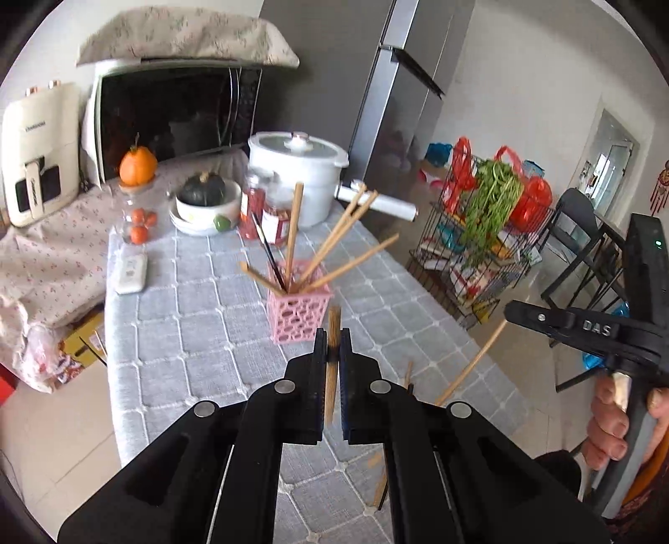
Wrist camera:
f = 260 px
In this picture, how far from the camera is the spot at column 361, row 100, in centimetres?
62.1 cm

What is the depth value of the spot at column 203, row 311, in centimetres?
36.8 cm

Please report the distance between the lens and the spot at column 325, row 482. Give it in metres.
0.223 m

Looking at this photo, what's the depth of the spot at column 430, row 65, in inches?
26.7 in

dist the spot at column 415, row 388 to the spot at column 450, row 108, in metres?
2.899 m

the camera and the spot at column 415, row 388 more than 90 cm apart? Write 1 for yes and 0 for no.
0

